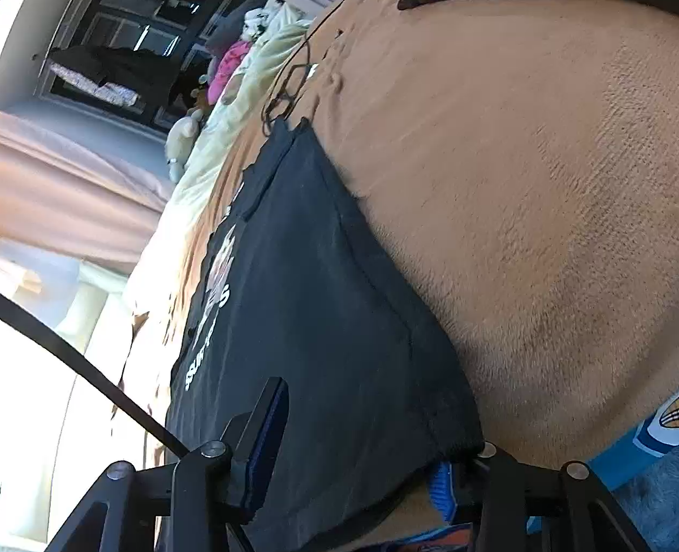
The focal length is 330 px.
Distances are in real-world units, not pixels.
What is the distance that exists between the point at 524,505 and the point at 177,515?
74 millimetres

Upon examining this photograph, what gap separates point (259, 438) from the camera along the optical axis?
0.277 ft

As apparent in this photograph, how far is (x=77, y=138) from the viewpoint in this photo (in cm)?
120.8

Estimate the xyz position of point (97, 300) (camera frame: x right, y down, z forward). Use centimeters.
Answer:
(-127.4, 10.3, 148.0)

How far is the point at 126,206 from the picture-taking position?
152.9 cm

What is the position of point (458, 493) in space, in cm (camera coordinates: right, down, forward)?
(2.8, 5.0, 6.4)

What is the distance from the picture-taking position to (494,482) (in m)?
0.062

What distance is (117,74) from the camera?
1384mm

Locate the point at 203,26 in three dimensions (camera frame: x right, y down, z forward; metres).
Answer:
(-0.902, -1.673, 1.690)

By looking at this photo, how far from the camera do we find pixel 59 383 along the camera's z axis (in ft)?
3.300

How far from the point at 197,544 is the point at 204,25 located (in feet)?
8.345

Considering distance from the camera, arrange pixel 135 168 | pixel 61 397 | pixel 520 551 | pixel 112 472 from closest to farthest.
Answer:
pixel 520 551 < pixel 112 472 < pixel 61 397 < pixel 135 168

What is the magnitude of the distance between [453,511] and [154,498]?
2.81 inches

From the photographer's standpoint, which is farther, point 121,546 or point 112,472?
point 112,472

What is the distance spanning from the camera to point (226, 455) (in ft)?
0.245

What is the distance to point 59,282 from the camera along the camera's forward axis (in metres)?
1.380

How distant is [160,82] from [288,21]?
0.809 metres

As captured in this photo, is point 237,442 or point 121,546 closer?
point 121,546

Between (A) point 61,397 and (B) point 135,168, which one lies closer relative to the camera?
(A) point 61,397

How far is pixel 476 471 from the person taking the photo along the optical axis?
71 millimetres

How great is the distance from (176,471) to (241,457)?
1.7cm

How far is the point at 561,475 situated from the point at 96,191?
1.932 meters

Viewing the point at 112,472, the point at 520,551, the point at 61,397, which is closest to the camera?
the point at 520,551
